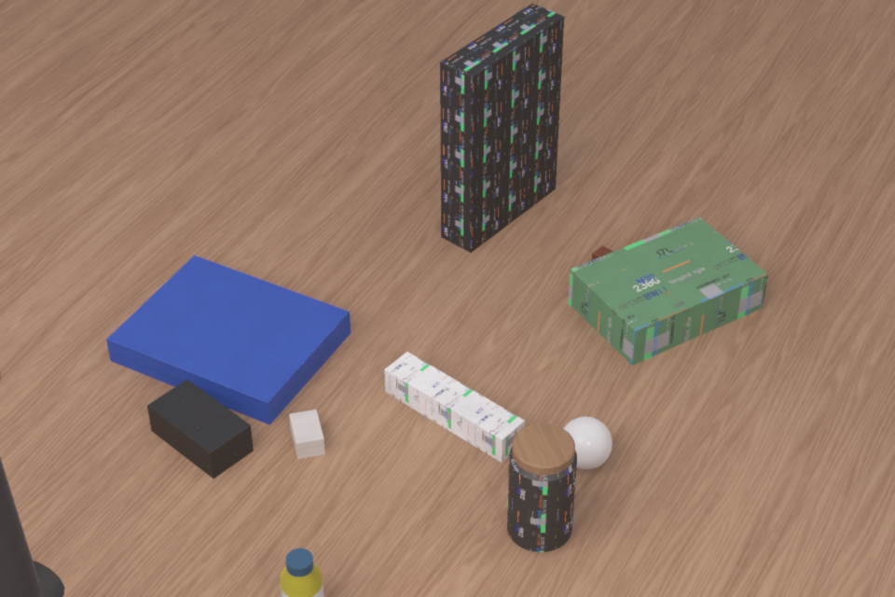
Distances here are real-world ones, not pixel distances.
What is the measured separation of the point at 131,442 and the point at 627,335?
2.143 feet

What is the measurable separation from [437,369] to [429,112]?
64.8 centimetres

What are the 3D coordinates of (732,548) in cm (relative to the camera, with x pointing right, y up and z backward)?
(33.5, -29.3, -190.3)

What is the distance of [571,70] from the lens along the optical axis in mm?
2686

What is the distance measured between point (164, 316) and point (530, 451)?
597 mm

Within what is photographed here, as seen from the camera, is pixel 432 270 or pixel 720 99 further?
pixel 720 99

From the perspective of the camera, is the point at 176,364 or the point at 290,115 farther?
the point at 290,115

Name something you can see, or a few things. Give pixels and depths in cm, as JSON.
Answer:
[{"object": "box", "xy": [500, 125], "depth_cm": 223.3}]

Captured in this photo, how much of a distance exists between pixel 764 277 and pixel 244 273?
27.86 inches

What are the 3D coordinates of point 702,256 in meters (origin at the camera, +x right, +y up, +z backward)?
(0.349, 0.057, -2.215)

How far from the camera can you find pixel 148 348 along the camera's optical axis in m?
2.109

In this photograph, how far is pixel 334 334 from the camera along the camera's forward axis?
2144mm

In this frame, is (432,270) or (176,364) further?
(432,270)

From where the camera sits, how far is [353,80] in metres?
2.665

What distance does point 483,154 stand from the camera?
2.231m

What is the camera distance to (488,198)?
2292mm

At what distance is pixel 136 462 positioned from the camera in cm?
201.1

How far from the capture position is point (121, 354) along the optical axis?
6.983ft
